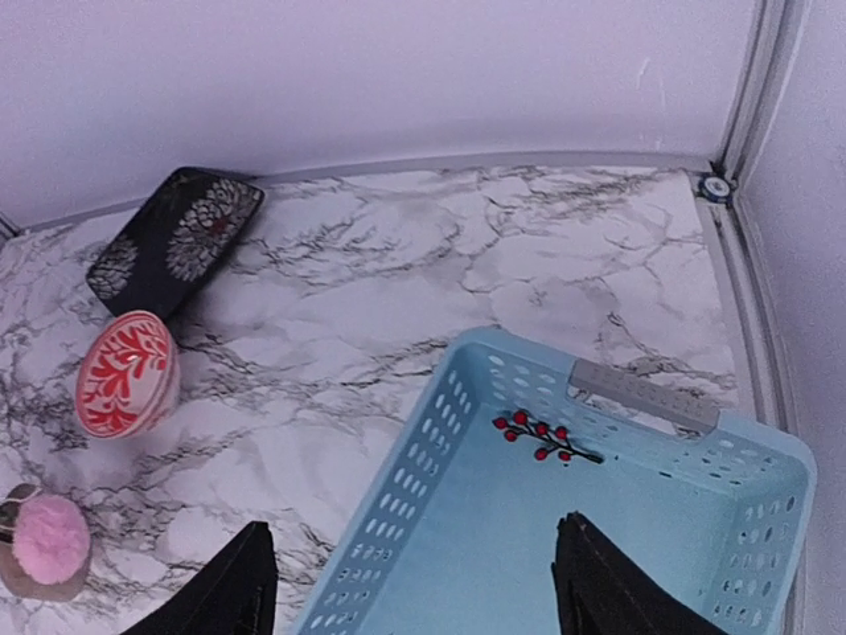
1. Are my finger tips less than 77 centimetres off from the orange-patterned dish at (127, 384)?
Yes
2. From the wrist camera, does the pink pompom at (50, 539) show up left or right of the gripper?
I'm going with left.
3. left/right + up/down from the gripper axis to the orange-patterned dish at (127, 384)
Shift 26.1 centimetres to the left and 12.8 centimetres down.
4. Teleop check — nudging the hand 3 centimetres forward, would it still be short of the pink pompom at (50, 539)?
Yes
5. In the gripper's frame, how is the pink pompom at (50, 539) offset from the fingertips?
The TCP reaches the pink pompom at (50, 539) after a tool-frame translation of 23.7 centimetres to the left, 13.5 centimetres down and 6.1 centimetres forward.
